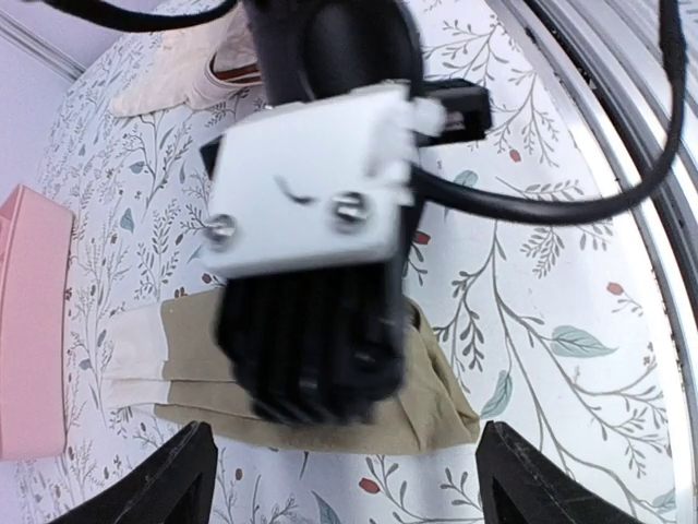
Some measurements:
Let me know the depth of point (264,198). Measure in centimeters. A rough figure will do.

The photo places point (264,198) at a depth of 7cm.

What distance separates point (289,146) from the camera, in centimeters? A rough figure will do.

The photo places point (289,146) at a depth of 8cm.

Please tell me the depth of point (334,230) as seen from the camera. Measure in centimeters. A rough figure will do.

The distance between the lens and point (334,230) is 6cm.

Need depth of point (442,307) from the camera. Measure in centimeters. A rough figure will do.

Point (442,307) has a depth from the camera of 18cm.

Is point (136,383) less than 20cm away from where the picture was taken?

Nope.

Could you tell me how far apart point (264,198) and point (442,307) really are, in centimeters? A rough figure will do.

The distance from point (264,198) to point (442,307) is 13cm.

